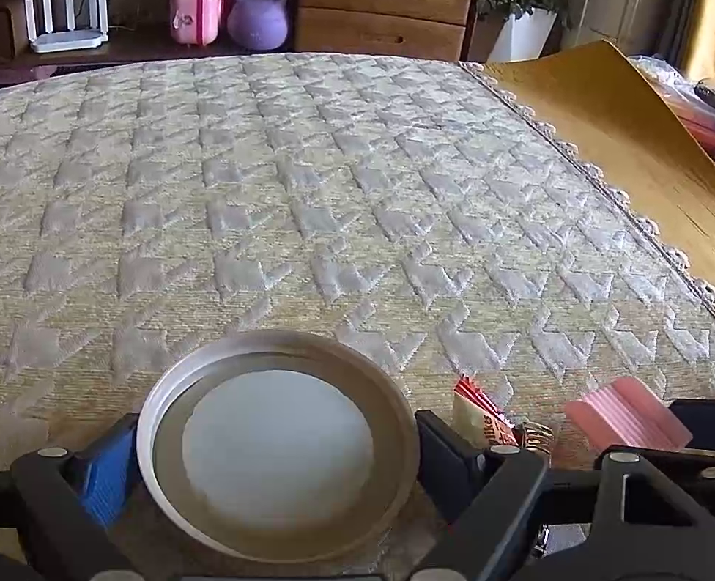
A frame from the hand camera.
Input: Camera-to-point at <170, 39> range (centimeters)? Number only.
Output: 145.2
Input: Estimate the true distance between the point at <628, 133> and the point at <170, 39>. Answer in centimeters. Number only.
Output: 140.6
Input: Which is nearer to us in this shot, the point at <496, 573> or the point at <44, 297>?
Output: point at <496, 573>
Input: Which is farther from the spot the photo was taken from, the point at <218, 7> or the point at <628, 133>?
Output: point at <218, 7>
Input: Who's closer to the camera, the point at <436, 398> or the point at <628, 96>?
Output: point at <436, 398>
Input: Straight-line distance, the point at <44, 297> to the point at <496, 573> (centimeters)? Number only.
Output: 21.1
